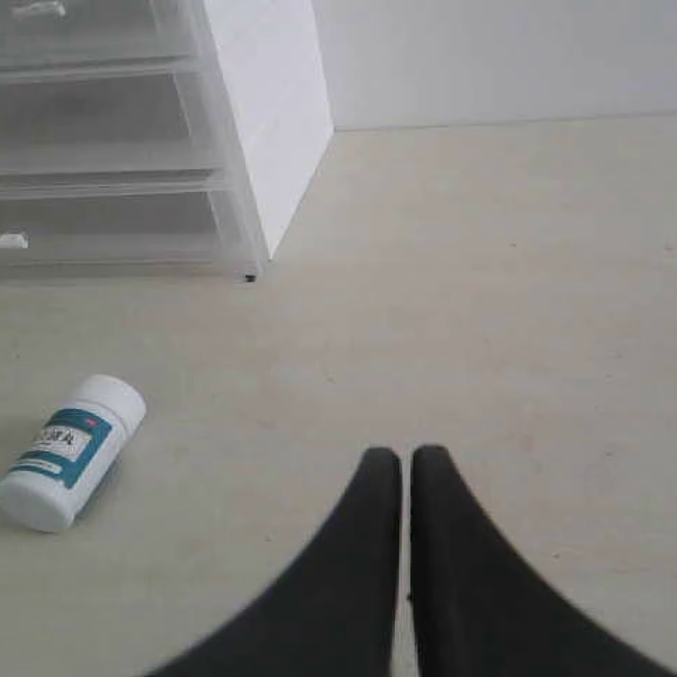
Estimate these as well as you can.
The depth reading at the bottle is 0.330 metres.
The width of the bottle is 0.037 metres.
